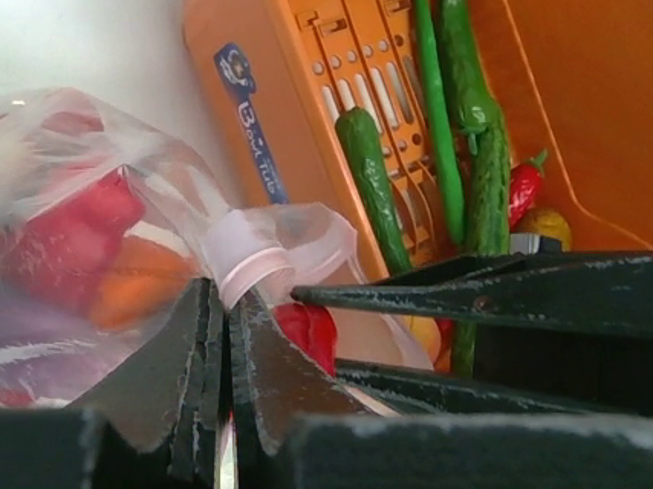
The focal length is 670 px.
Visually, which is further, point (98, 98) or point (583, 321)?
point (98, 98)

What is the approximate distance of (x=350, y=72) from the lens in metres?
0.488

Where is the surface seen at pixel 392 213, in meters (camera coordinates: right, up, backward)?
(0.049, 0.023, -0.477)

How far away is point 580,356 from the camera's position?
19.2 cm

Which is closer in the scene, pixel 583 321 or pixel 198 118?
pixel 583 321

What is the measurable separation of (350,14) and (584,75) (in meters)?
0.170

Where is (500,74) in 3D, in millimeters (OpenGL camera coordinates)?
(137, 134, -525)

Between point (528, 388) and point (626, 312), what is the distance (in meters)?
0.046

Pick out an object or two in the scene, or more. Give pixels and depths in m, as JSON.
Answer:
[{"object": "orange tub", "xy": [635, 66], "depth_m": 0.455}]

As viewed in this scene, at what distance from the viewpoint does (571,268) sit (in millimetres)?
180

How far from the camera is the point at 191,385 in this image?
8.6 centimetres

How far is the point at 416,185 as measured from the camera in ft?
1.659

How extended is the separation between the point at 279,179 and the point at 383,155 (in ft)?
0.498

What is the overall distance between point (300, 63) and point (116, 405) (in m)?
0.244

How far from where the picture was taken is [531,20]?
0.499 m

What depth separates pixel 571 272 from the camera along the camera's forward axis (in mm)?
179

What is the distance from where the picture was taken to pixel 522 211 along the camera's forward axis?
1.681 ft

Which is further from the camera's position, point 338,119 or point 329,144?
point 338,119
